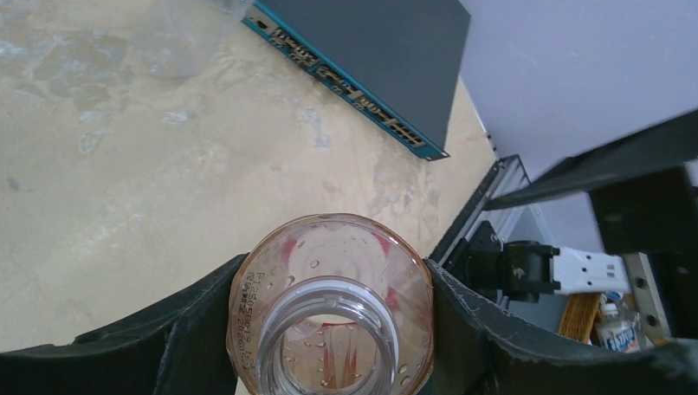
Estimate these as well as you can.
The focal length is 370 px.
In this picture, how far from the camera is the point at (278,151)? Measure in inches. 17.4 inches
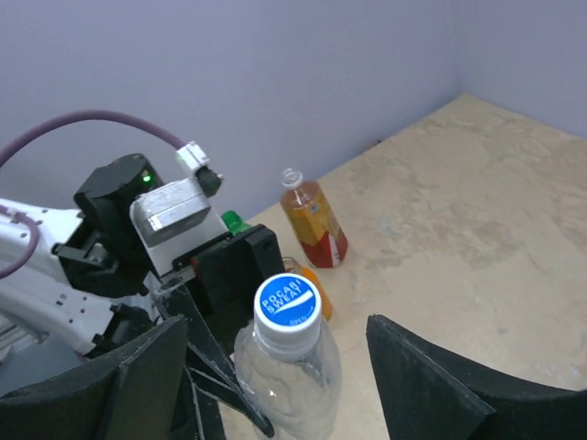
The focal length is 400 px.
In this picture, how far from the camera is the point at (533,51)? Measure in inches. 26.1 inches
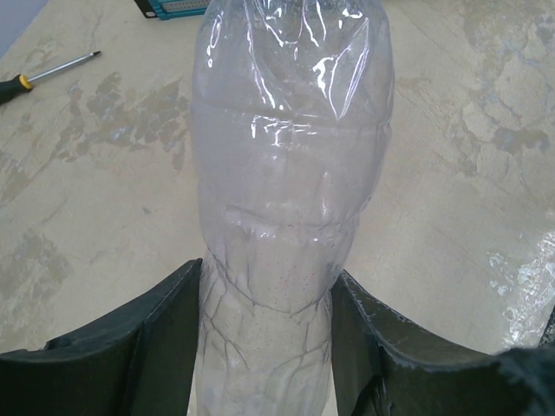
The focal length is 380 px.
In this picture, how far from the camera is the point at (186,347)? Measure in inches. 4.7 inches
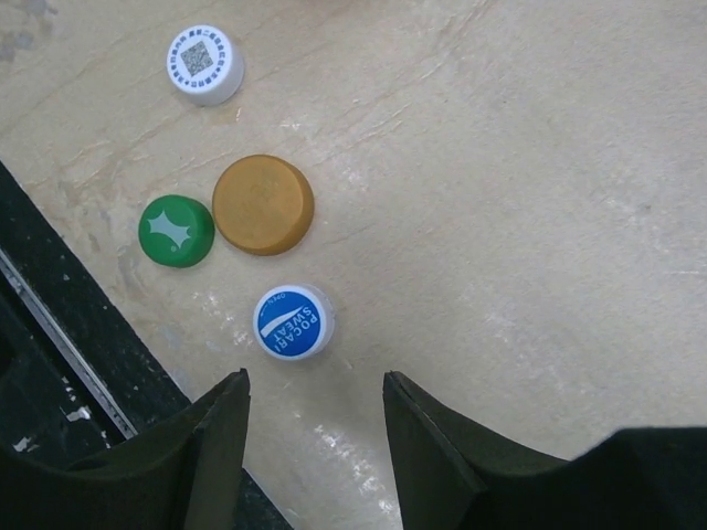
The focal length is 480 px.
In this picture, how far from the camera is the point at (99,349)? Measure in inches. 8.1 inches
